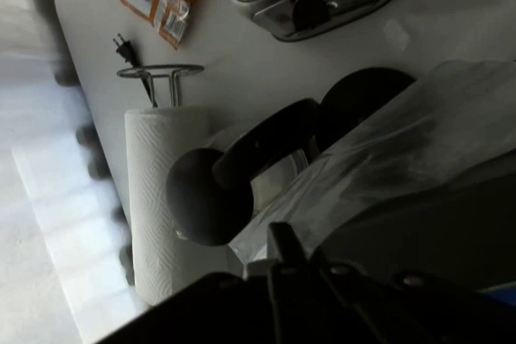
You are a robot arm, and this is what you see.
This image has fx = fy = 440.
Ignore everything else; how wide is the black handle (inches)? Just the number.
1.7
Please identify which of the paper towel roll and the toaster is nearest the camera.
toaster
